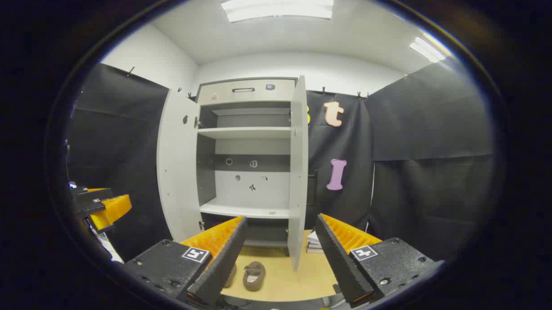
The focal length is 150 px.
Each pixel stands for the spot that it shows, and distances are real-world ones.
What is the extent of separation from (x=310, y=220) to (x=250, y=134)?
0.953 metres

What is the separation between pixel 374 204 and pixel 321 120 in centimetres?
99.0

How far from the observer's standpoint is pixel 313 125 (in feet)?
3.871

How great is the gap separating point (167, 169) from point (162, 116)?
0.705ft

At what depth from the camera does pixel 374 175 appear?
1056mm

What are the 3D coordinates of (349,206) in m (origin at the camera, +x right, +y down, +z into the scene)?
(0.655, 0.516, 1.079)

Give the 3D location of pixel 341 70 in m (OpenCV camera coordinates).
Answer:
(0.816, -1.222, 1.365)

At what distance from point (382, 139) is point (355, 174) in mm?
436

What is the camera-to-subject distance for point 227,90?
0.643 metres

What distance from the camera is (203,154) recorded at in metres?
0.717

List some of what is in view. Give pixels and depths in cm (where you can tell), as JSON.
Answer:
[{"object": "cabinet", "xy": [246, 161], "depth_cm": 91.6}, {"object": "shoe", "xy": [254, 275]}]

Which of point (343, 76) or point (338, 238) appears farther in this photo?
point (343, 76)

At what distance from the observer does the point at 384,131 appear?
937mm

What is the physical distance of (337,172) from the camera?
44.33 inches

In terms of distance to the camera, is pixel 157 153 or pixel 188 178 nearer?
pixel 157 153

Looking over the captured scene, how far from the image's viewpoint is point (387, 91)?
0.823m

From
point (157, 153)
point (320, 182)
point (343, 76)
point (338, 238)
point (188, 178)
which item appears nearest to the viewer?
point (338, 238)

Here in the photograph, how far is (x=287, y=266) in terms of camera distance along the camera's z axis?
1.704ft
